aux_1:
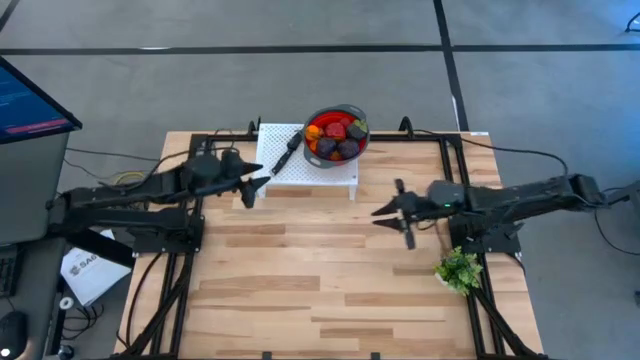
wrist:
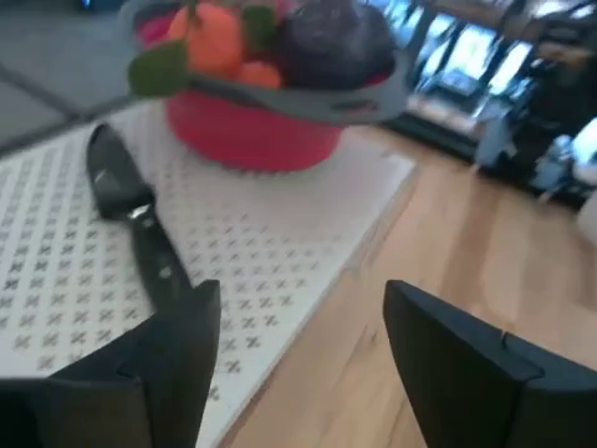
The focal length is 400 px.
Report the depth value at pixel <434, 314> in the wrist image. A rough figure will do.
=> Roughly 8 centimetres.
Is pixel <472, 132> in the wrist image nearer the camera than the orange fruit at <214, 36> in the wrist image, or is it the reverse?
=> The orange fruit at <214, 36> in the wrist image is the nearer one.
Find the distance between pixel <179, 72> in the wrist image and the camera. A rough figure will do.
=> 21 centimetres from the camera.
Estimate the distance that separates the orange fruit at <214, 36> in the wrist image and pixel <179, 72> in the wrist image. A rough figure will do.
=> About 3 centimetres.
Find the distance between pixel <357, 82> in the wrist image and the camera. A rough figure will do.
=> 24 centimetres from the camera.
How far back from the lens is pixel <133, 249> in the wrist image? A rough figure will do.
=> About 21 centimetres from the camera.
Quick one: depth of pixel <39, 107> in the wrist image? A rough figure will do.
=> It's about 201 centimetres away.
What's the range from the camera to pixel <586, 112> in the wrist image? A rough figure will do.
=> Estimated at 56 centimetres.
